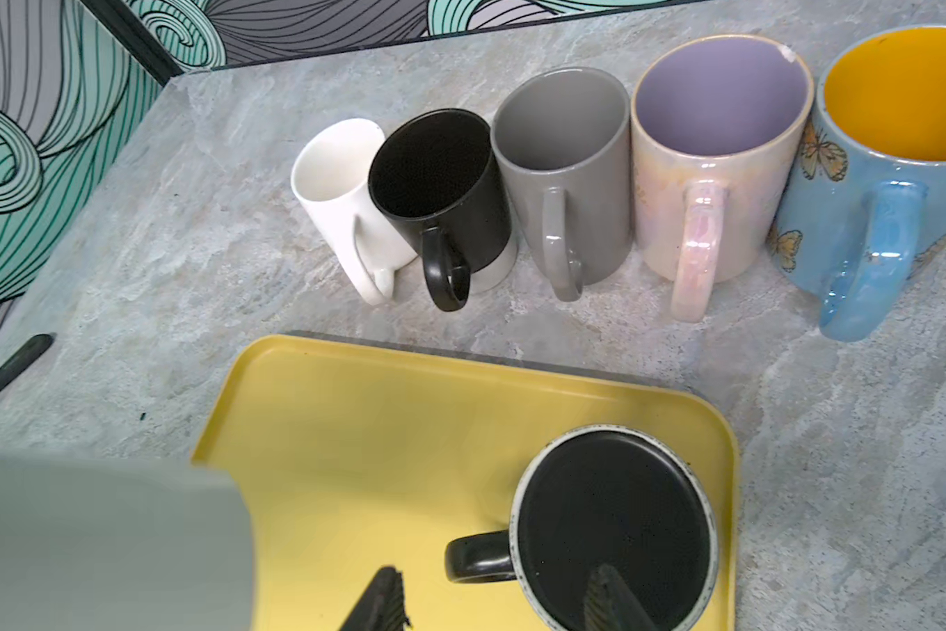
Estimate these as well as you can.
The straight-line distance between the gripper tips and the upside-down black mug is 4 inches.
